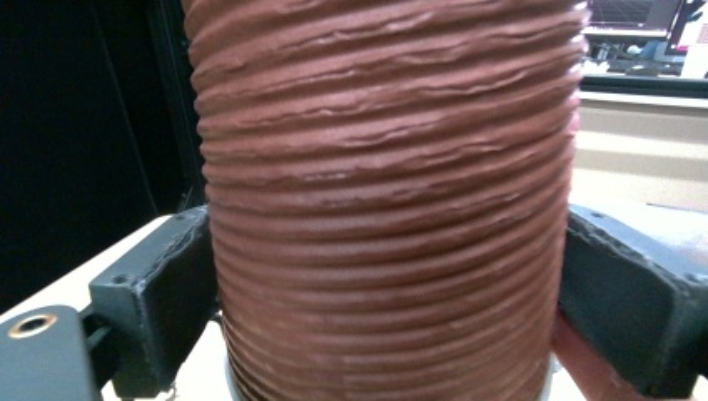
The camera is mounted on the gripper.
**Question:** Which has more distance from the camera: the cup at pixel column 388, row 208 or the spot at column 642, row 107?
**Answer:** the spot at column 642, row 107

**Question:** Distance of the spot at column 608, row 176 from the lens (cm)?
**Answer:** about 132.1 cm

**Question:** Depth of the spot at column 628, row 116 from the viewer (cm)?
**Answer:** about 121.9 cm

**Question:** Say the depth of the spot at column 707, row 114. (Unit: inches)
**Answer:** about 45.1 in

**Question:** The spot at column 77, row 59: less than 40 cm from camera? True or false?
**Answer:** false

